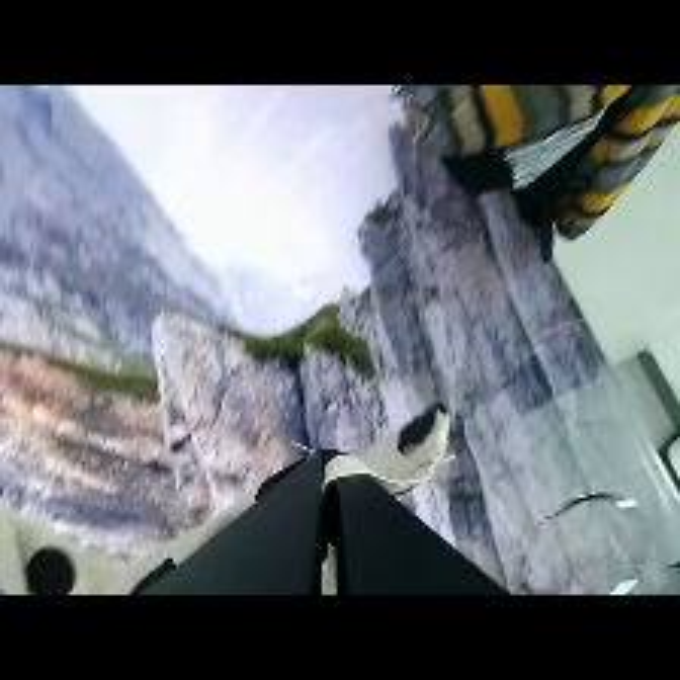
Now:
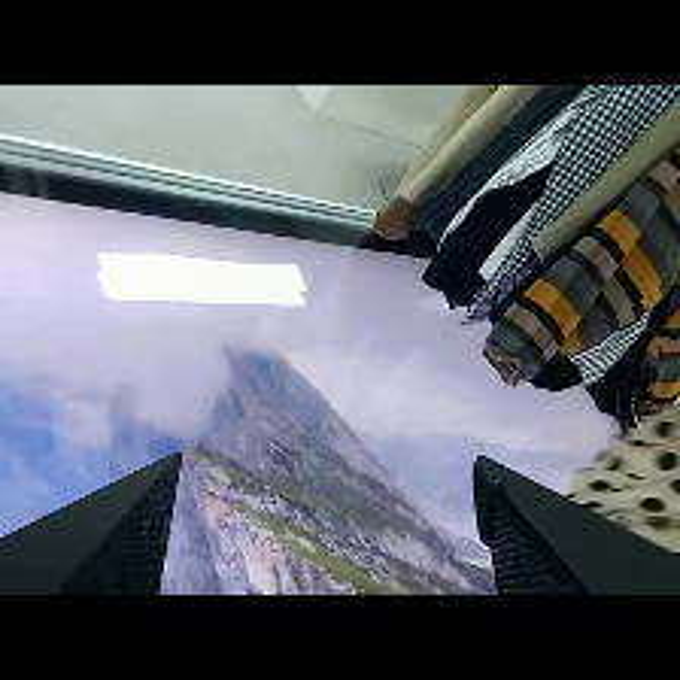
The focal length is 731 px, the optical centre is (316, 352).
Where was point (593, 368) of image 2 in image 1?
[524, 176]
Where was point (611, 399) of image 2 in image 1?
[535, 211]
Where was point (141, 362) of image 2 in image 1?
out of view
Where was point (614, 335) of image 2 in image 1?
[555, 139]
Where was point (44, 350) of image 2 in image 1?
out of view
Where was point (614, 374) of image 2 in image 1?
[543, 184]
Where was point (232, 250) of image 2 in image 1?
out of view
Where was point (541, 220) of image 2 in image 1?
out of view
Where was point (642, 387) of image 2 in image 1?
[569, 200]
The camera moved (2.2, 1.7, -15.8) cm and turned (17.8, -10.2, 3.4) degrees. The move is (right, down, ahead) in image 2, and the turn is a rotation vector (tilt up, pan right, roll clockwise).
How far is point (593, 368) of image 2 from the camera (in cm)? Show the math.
In image 1: (524, 176)
Lens distortion: small
Without the rotation = (524, 176) rotated by (-17.8, 10.2, -3.4) degrees = (661, 387)
Shift in x = 661 - 593 = 68 px
Pixels from centre = 661 - 316 = 345 px
Depth = (focal length * move right - pixels from centre * move ahead) / shift = (731 * 2.2 - 345 * (-15.8)) / 68 = (1608.2 - (-5451)) / 68 = 7059.2 / 68 = 103.8 cm
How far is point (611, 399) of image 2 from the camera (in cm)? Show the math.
In image 1: (535, 211)
Lens distortion: small
Without the rotation = (535, 211) rotated by (-17.8, 10.2, -3.4) degrees = (680, 421)
Shift in x = 680 - 611 = 69 px
Pixels from centre = 680 - 316 = 364 px
Depth = (focal length * move right - pixels from centre * move ahead) / shift = (731 * 2.2 - 364 * (-15.8)) / 69 = (1608.2 - (-5751.2)) / 69 = 7359.4 / 69 = 106.7 cm
